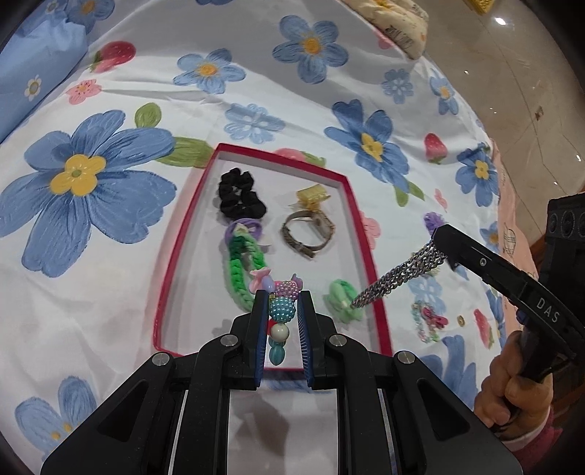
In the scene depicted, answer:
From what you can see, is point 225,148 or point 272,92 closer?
point 225,148

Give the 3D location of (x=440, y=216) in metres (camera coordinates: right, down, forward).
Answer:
(0.385, -0.058, 0.449)

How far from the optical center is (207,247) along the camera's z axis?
0.724 ft

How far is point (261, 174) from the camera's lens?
0.320 metres

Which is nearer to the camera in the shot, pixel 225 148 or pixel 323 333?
pixel 323 333

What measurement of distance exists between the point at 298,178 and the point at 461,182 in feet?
2.191

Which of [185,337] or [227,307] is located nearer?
[185,337]

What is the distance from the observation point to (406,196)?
0.454 m

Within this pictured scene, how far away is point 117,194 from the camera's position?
202 mm

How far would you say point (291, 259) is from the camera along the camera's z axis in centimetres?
25.1

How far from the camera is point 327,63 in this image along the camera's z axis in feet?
1.266

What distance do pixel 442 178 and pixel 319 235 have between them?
0.624m

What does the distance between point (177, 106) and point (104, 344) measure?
374 millimetres

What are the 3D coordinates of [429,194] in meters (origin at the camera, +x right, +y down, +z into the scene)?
(0.436, -0.134, 0.553)

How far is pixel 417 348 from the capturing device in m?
0.230

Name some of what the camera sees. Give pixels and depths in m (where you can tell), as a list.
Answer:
- beaded bracelet [279, 317]
- silver chain [397, 279]
- red tray [366, 252]: 0.264 m
- green hair tie [342, 297]

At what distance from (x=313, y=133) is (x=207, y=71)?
254mm

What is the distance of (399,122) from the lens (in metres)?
0.522
